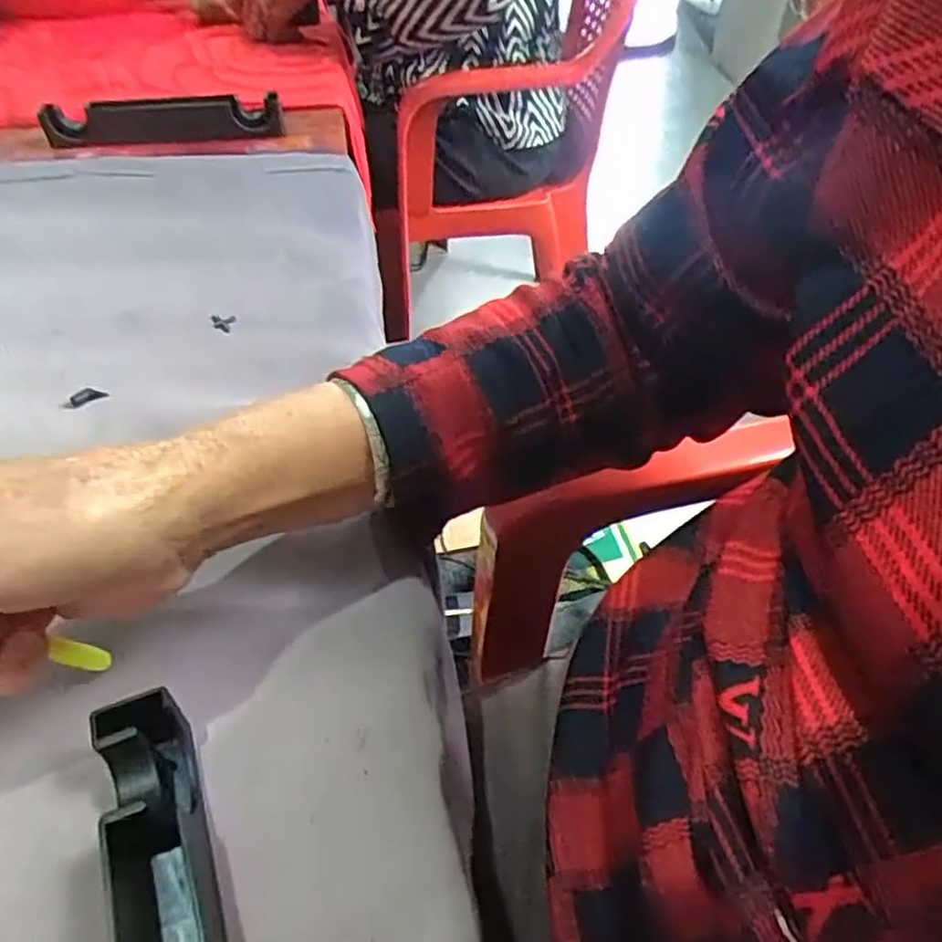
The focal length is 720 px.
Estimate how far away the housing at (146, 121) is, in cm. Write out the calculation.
Edges: (42, 128), (282, 114)
Actual size: about 20.7 cm
Size in the image = sqrt((282 - 42)^2 + (128 - 114)^2) = 240 px
Distance = focal length * actual size / size in the image = 720 * 20.7 / 240 = 62.1 cm
